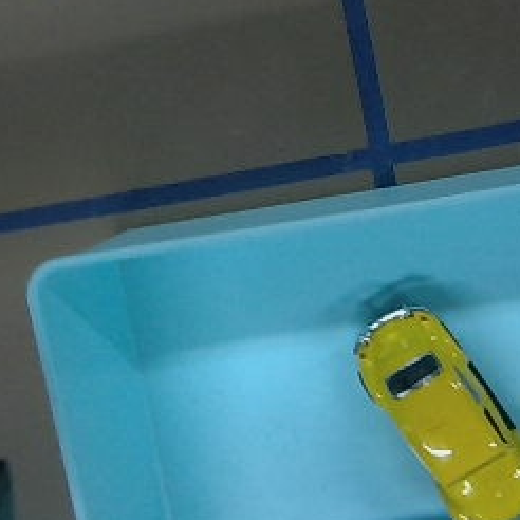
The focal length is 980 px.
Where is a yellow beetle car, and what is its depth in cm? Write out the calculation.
Position in the image: (419, 373)
Edge pixels: (379, 317), (516, 519)
Size in pixels = √((516 - 379)² + (519 - 317)²) = 244 px
True size ≈ 10.6 cm
Distance = focal length · true size / size in pixels = 980 · 10.6 / 244 = 42.6 cm
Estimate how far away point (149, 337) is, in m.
0.476
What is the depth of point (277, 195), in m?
0.469
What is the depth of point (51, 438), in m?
0.491
